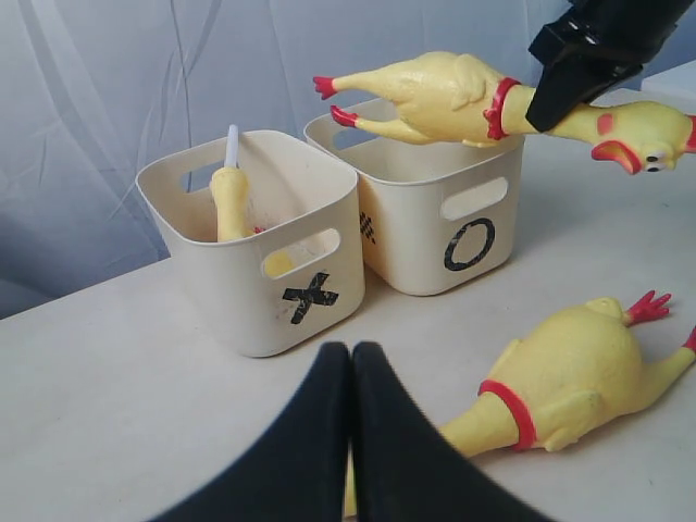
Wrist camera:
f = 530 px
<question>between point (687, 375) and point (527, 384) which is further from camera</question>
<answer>point (687, 375)</answer>
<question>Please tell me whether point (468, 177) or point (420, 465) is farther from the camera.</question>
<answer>point (468, 177)</answer>
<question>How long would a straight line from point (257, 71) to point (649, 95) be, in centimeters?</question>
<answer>71.6 centimeters</answer>
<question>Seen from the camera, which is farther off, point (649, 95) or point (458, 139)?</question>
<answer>point (649, 95)</answer>
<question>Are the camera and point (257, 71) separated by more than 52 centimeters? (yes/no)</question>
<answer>yes</answer>
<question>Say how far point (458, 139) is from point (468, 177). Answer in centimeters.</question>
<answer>3.8 centimeters</answer>
